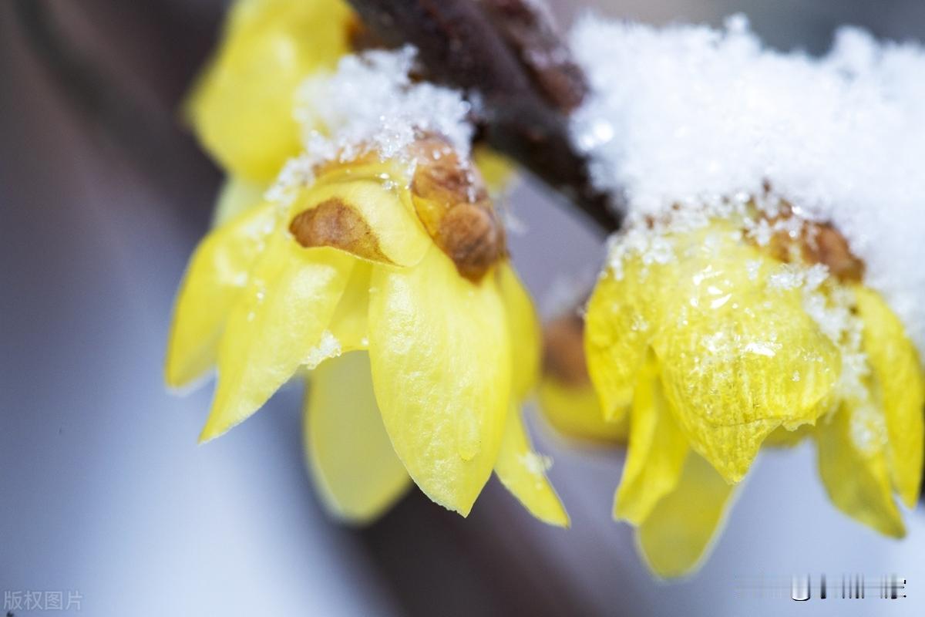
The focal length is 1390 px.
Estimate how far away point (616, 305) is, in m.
0.063
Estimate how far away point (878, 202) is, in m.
0.066
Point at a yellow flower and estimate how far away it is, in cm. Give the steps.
Location: (375, 331)
Opposite edges: (239, 214), (566, 517)
Apparent span = sqrt((566 - 239)^2 + (517 - 214)^2) = 446 px
Real span: about 2.0 cm
Distance from the camera = focal length * real span / apparent span = 1390 * 2.0 / 446 = 6.2 cm
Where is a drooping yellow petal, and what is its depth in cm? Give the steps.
Location: (441, 374)
Opposite edges: (425, 255), (459, 513)
Apparent span = sqrt((459 - 425)^2 + (513 - 255)^2) = 260 px
Real span: about 1.1 cm
Distance from the camera = focal length * real span / apparent span = 1390 * 1.1 / 260 = 5.9 cm
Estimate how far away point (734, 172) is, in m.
0.064
